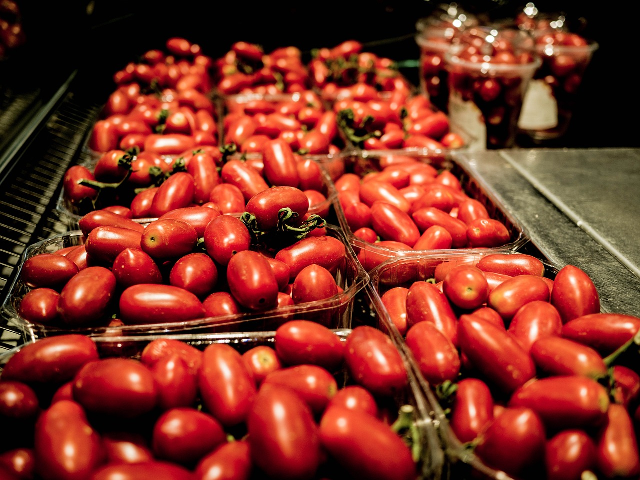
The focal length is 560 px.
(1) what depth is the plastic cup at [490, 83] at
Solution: Somewhere near 50.5 cm.
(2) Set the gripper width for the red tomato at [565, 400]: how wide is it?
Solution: I'd say 2.2 cm.
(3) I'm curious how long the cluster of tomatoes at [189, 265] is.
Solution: Around 17.3 cm long.
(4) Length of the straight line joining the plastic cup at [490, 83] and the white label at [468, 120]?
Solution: Looks like 4.2 cm.
